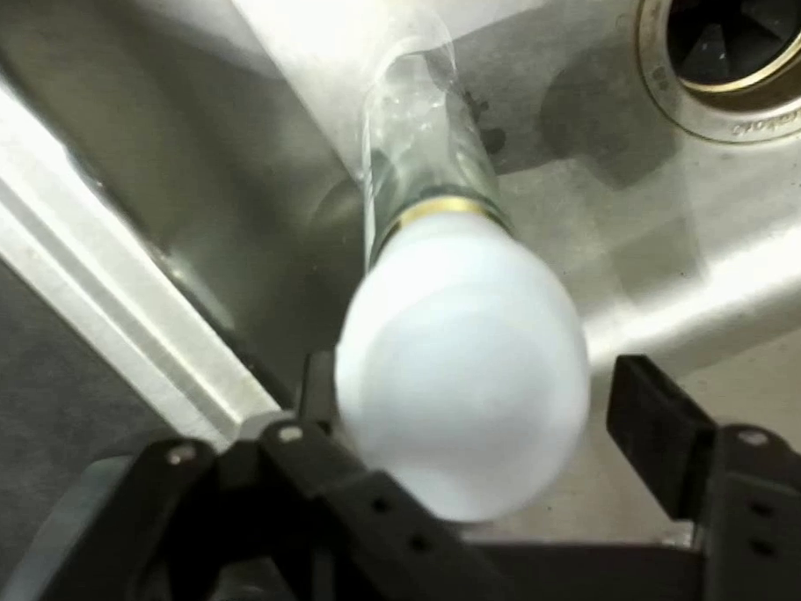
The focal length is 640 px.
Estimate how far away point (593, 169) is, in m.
0.320
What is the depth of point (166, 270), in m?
0.218
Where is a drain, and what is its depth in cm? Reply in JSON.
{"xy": [756, 64], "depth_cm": 31.3}
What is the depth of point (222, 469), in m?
0.113
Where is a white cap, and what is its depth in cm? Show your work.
Location: (462, 366)
Endpoints: (358, 290), (573, 448)
Apparent span = √((573 - 358)² + (448 - 290)²) = 267 px
Real span ≈ 5.3 cm
Distance = focal length × real span / apparent span = 640 × 5.3 / 267 = 12.7 cm
